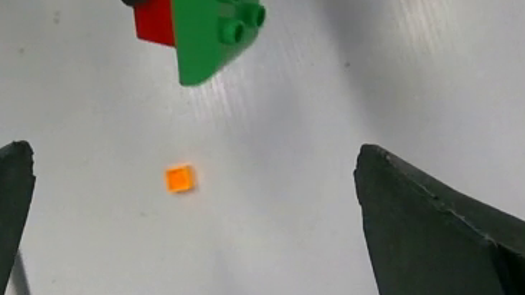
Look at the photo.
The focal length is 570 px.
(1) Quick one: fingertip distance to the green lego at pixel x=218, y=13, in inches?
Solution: 2.5
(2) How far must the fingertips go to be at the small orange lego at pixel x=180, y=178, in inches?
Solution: 9.8
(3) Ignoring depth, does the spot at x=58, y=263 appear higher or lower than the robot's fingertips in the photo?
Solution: lower
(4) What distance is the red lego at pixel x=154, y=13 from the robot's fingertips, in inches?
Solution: 3.0
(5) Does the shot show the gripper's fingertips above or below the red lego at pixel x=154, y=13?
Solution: below
